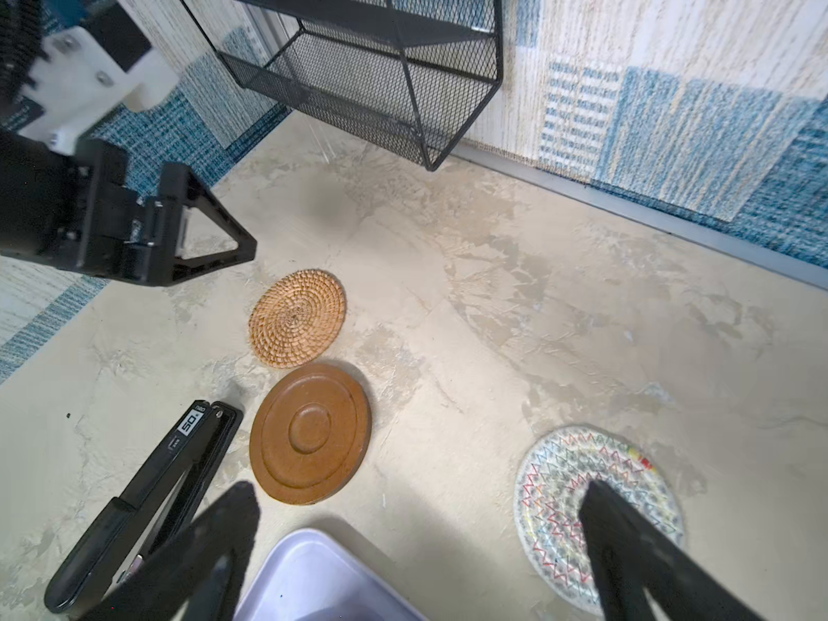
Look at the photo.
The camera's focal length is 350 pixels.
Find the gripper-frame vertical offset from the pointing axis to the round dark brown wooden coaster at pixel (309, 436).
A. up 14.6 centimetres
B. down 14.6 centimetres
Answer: B. down 14.6 centimetres
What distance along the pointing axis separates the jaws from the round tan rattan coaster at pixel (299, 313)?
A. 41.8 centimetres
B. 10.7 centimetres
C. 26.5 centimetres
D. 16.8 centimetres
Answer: C. 26.5 centimetres
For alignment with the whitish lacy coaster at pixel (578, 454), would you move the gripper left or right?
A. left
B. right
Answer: B. right
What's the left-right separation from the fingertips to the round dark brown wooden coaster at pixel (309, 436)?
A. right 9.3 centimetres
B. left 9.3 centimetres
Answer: B. left 9.3 centimetres
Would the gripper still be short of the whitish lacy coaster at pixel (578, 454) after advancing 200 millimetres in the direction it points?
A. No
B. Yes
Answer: A. No
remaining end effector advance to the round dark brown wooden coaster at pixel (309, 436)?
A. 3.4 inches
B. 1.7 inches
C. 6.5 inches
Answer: C. 6.5 inches
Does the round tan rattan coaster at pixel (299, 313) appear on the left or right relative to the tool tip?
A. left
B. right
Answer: A. left
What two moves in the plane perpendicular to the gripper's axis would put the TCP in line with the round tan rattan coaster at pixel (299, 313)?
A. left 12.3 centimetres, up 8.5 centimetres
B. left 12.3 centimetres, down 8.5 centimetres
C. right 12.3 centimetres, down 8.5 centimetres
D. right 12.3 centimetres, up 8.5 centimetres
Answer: B. left 12.3 centimetres, down 8.5 centimetres
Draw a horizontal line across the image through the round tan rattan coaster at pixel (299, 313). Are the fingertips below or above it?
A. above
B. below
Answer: B. below
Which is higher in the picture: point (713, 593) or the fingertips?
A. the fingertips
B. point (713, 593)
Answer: A. the fingertips
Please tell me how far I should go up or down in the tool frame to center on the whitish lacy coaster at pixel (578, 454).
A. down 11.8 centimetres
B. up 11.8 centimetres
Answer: A. down 11.8 centimetres
